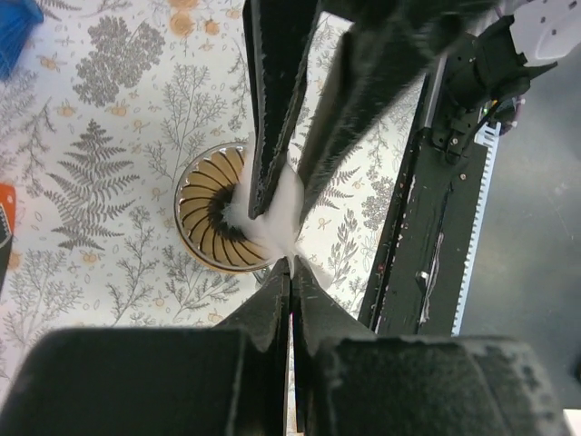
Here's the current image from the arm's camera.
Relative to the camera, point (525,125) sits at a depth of 57.3 cm.
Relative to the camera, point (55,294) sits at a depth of 40.3 cm.
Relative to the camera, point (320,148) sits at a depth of 11.1 cm.
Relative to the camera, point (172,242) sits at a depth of 43.7 cm.
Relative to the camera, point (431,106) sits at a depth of 53.6 cm.
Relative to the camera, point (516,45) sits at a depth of 41.0 cm.
